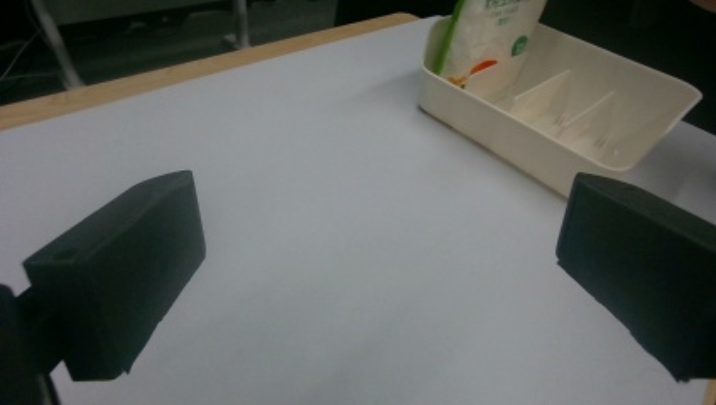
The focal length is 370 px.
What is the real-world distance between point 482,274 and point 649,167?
28.2cm

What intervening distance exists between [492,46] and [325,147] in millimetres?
208

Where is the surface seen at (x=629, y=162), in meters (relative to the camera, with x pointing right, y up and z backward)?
(0.271, 0.039, -0.360)

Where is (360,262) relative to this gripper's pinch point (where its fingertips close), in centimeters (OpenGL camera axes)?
(-0.8, -3.7, -15.1)

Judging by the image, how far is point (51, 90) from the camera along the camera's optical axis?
1425 millimetres

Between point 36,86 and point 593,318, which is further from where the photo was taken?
point 36,86

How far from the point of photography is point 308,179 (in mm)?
316

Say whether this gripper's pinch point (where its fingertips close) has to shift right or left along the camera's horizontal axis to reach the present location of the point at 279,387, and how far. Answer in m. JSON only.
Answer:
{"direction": "left", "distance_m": 0.052}

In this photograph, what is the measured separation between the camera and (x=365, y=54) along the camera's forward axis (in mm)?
513

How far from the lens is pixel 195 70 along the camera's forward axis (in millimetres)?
437

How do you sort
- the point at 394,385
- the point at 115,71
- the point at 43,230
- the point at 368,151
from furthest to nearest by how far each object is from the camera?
the point at 115,71 → the point at 368,151 → the point at 43,230 → the point at 394,385

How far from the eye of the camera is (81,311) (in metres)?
0.055

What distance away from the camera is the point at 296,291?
24.0 cm

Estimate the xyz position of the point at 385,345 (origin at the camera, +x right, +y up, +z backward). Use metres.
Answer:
(0.018, -0.088, -0.223)

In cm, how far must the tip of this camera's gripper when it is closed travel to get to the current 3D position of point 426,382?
14.2

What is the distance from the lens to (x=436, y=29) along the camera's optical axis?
1.259 feet

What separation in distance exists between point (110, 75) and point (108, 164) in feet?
5.205

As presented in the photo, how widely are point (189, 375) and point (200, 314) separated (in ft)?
0.116

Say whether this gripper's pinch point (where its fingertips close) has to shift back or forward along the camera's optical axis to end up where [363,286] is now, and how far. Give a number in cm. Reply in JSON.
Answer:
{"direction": "forward", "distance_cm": 13.7}

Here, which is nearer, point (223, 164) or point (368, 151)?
point (223, 164)

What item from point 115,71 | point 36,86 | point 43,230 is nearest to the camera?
point 43,230

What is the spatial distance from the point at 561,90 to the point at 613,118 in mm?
62

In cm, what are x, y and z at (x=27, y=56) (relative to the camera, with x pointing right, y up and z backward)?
(-138.1, 61.1, -152.8)

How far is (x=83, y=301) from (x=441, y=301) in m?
0.225

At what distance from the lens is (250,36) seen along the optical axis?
6.439 ft

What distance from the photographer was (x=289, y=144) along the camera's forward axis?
0.348 meters
